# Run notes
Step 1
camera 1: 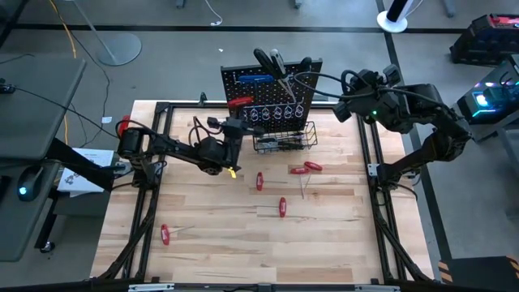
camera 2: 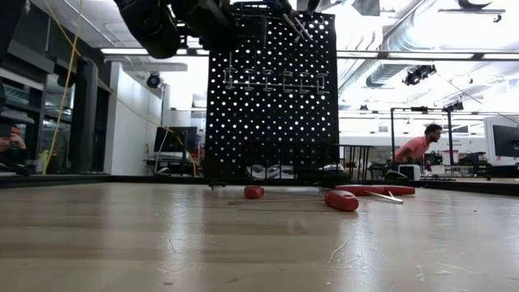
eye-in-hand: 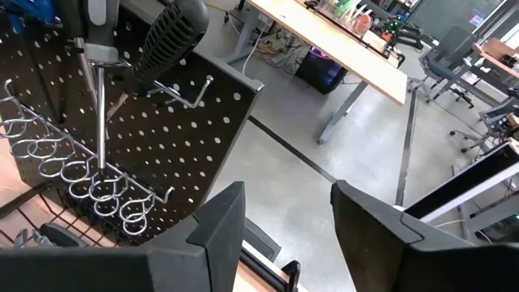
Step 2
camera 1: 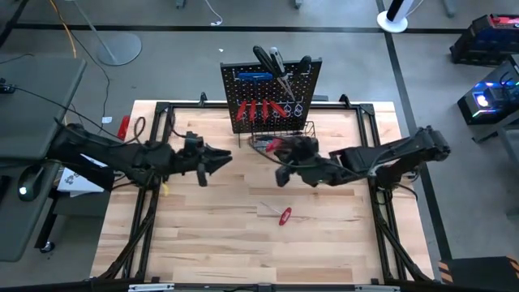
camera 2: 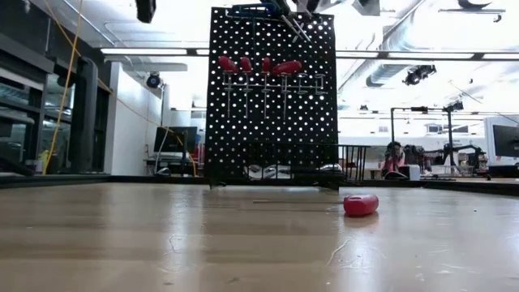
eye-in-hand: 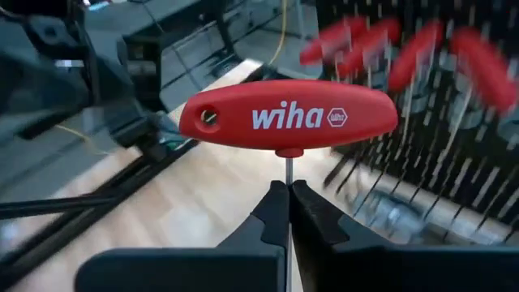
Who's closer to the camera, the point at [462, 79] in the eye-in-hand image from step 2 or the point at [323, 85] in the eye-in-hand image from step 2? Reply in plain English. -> The point at [323, 85] in the eye-in-hand image from step 2, I think.
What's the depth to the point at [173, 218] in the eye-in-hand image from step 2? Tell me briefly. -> About 0.50 meters.
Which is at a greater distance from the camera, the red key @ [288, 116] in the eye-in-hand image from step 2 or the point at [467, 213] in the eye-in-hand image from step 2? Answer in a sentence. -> The more distant is the point at [467, 213] in the eye-in-hand image from step 2.
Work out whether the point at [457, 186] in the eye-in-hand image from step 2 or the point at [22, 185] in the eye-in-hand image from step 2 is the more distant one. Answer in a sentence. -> My answer is the point at [22, 185] in the eye-in-hand image from step 2.
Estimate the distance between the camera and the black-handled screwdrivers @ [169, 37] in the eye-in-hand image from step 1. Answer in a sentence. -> It's roughly 0.16 meters from the lens.
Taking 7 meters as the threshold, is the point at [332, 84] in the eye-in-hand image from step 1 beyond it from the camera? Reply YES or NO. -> NO.
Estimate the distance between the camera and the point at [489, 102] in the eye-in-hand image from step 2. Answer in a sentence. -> It's 0.17 meters away.
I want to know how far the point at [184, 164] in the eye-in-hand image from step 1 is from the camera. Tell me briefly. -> About 0.27 meters.
